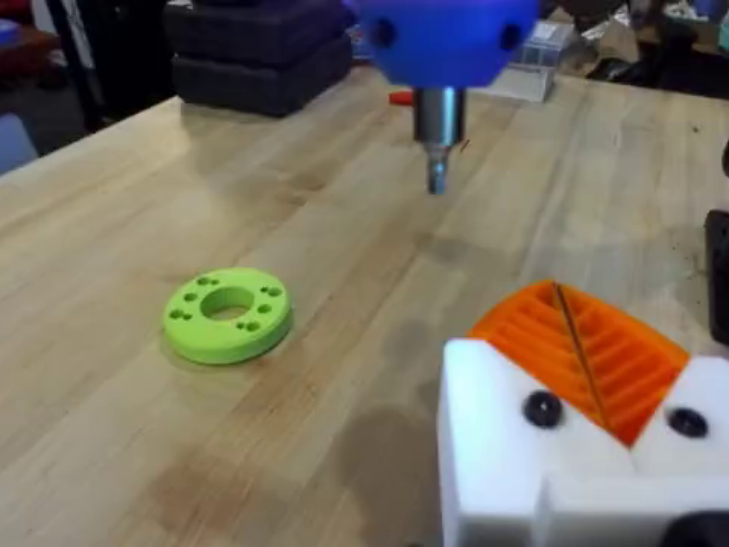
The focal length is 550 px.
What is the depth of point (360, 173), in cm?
61.5
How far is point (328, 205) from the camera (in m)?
0.555
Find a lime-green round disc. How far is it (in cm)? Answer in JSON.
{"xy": [213, 341], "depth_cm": 37.2}
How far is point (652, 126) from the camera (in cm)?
75.1
